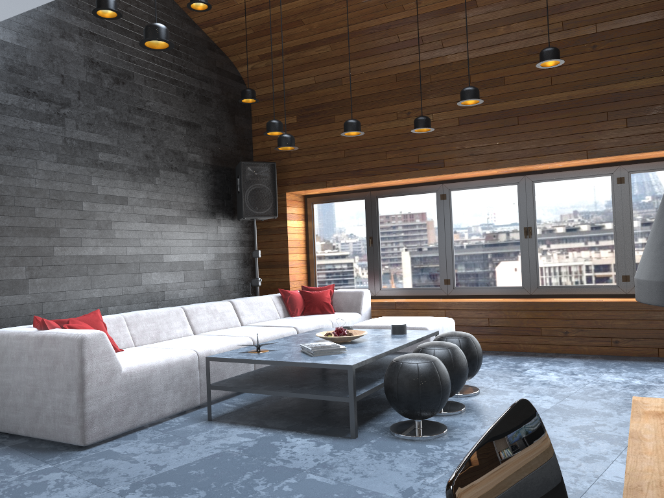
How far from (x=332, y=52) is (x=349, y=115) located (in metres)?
0.76

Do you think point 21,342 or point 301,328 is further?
point 301,328

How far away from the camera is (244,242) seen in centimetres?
748

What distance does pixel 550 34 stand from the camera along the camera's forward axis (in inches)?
233

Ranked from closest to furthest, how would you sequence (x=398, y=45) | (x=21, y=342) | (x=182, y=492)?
1. (x=182, y=492)
2. (x=21, y=342)
3. (x=398, y=45)

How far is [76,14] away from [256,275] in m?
3.41

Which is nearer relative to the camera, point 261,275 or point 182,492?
point 182,492

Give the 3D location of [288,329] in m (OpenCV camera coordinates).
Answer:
(-0.41, 0.75, 5.34)

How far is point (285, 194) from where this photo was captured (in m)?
7.49

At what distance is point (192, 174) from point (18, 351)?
342 cm

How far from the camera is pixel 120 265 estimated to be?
5.71 meters

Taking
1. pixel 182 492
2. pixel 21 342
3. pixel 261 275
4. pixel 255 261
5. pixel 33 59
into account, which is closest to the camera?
pixel 182 492

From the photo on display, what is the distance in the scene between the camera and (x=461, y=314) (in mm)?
6377

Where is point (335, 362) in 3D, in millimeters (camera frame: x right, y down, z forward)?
(22, 697, 3503)

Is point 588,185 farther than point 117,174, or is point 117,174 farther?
point 588,185

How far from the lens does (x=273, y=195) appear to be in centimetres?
712

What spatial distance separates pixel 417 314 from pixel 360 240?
137 centimetres

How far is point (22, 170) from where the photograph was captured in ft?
15.9

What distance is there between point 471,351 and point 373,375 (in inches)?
31.5

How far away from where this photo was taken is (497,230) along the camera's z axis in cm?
665

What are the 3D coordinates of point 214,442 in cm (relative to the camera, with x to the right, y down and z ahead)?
(-70, 116, 341)

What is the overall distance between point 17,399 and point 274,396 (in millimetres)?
1783

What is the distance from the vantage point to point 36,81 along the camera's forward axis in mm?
5007
